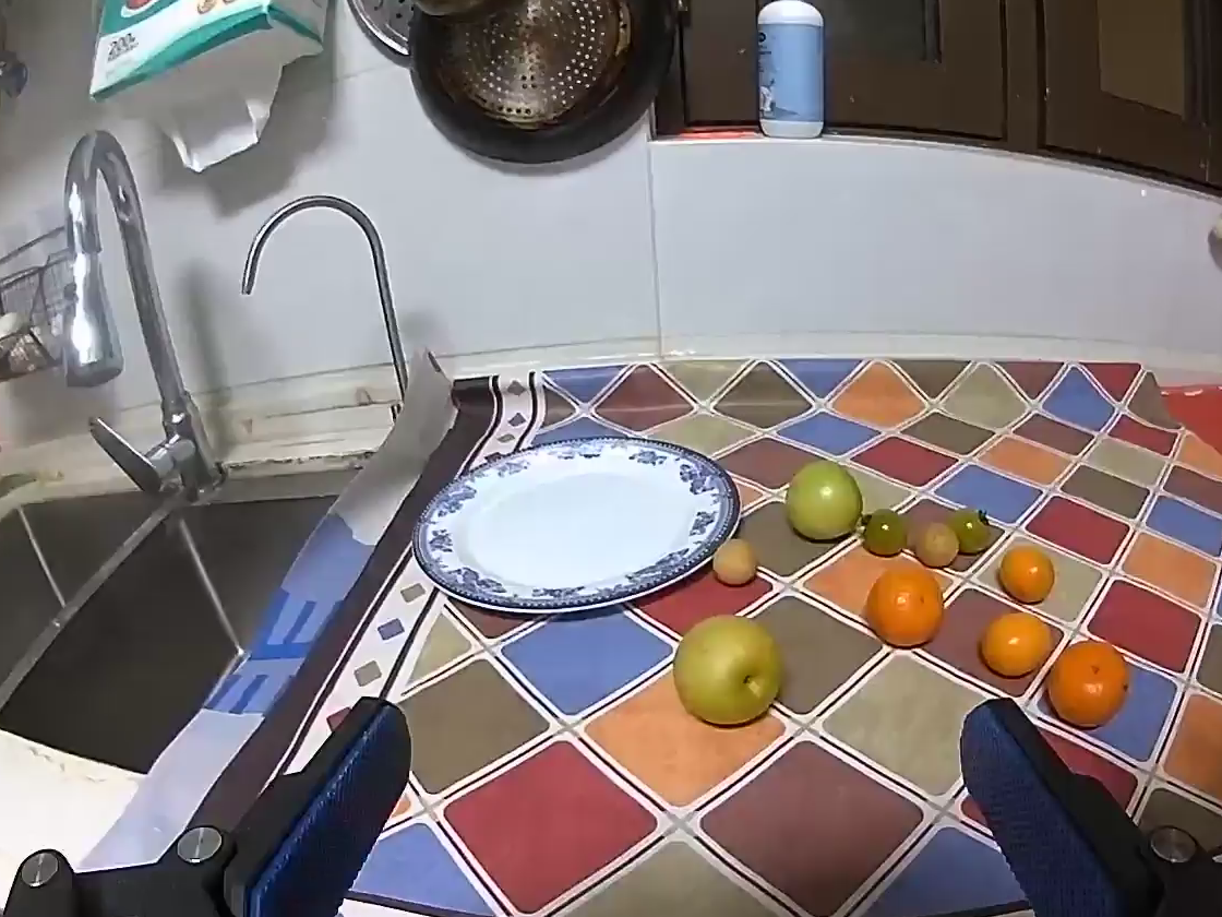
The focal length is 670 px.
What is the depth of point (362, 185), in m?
0.523
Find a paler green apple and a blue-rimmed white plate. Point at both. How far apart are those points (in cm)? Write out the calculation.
Paler green apple: pixel (823, 501), depth ≈ 40.2 cm
Blue-rimmed white plate: pixel (693, 485), depth ≈ 47.2 cm
Offset across the image ≈ 7.9 cm
Depth offset = 47.2 − 40.2 = 7.0 cm
Distance = √(offset across the image² + depth offset²) = √(7.9² + 7.0²) = 10.6 cm
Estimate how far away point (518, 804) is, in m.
0.259
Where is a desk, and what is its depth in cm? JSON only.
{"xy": [582, 821], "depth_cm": 25.1}
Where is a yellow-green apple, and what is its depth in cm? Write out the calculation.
Position in the image: (728, 670)
Opposite edges: (671, 671), (783, 671)
Span in the image = 783 − 671 = 112 px
True span ≈ 4.9 cm
Depth = focal length × true span / span in the image = 670 × 4.9 / 112 = 29.3 cm
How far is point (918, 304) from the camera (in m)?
0.599
